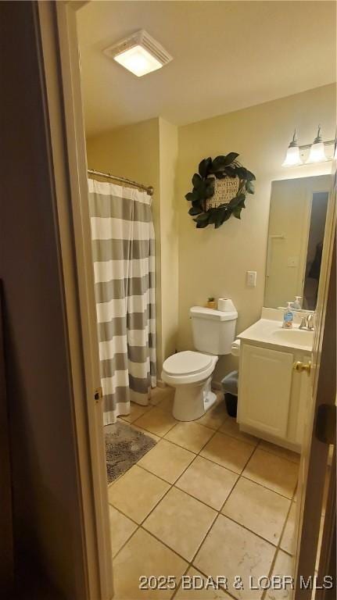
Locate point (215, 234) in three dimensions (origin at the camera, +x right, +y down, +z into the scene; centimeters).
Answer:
(40, -56, 233)

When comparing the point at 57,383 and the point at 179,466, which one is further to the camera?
the point at 179,466

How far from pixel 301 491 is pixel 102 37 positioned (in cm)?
214

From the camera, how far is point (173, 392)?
8.29 ft

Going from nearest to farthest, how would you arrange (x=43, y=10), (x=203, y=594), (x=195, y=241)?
1. (x=43, y=10)
2. (x=203, y=594)
3. (x=195, y=241)

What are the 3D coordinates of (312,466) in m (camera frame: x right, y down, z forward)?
(0.35, 0.41, 0.66)

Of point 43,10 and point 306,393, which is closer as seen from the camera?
point 43,10

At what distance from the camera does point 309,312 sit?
196cm

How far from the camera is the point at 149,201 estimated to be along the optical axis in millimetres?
2244

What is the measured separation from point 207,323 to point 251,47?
1.74 m

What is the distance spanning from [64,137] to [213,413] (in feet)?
7.01

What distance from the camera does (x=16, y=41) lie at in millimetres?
661

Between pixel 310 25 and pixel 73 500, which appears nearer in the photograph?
pixel 73 500

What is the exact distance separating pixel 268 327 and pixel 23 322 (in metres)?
1.62

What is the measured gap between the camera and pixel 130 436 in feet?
6.48

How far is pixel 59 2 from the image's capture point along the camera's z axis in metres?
0.62

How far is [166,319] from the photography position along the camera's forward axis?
8.34ft

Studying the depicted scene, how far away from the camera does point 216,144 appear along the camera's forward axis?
2.19 m

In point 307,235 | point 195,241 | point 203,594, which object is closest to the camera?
point 203,594

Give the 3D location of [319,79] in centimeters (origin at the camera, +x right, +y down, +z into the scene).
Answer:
(92, -135, 166)

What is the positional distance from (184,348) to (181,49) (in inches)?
87.1

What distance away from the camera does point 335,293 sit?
0.56 m

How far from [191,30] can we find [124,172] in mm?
1282
